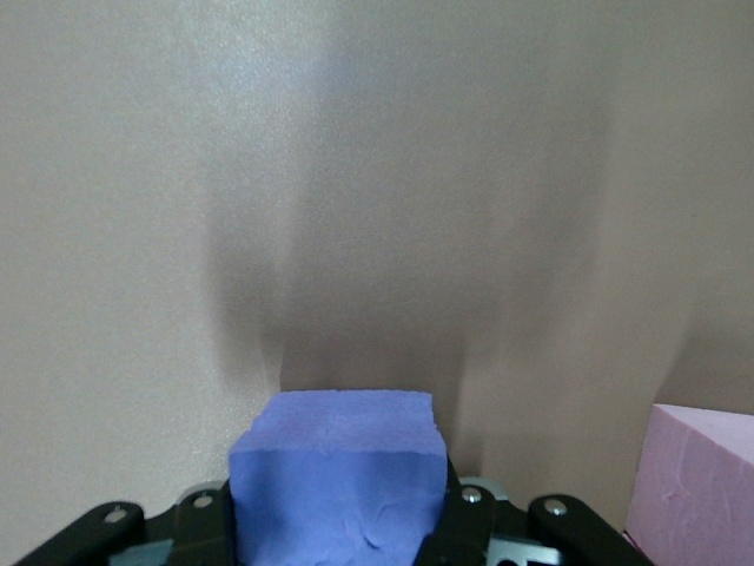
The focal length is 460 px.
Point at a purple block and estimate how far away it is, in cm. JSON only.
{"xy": [338, 472], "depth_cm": 10.7}
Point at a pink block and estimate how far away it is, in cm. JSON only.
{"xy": [692, 501], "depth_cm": 16.7}
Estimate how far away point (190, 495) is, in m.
0.12
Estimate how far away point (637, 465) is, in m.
0.19
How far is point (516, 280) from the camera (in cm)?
17.6
